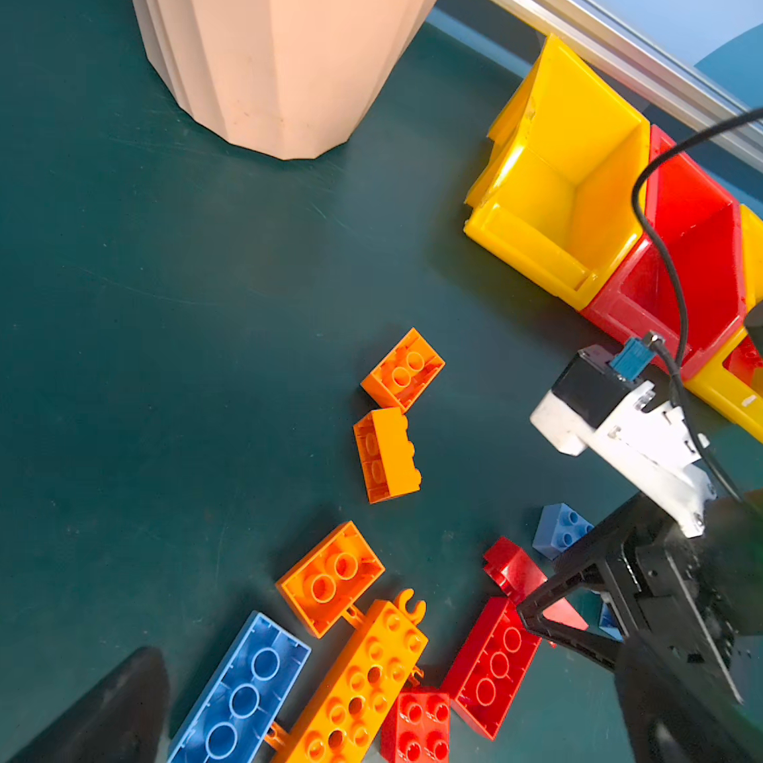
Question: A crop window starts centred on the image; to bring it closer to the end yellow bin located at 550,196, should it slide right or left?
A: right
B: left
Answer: A

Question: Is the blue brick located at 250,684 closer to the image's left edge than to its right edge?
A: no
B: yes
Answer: B

